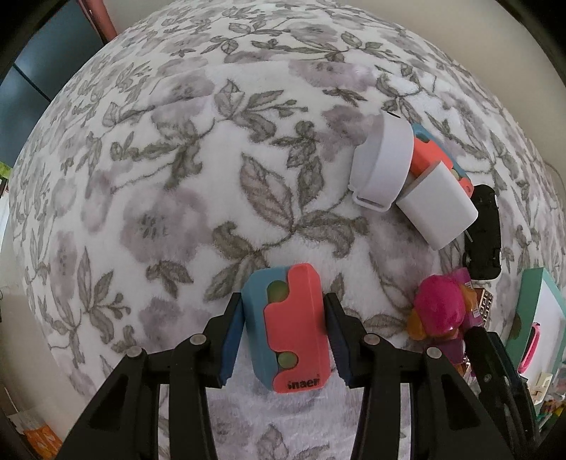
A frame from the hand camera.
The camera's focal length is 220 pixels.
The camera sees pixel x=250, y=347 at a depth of 0.107 m.
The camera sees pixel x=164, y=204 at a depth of 0.134 m.
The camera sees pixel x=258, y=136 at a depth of 0.142 m.
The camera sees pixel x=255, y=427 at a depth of 0.109 m.
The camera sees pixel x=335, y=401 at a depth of 0.113 m.
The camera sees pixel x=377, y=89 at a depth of 0.150 m.
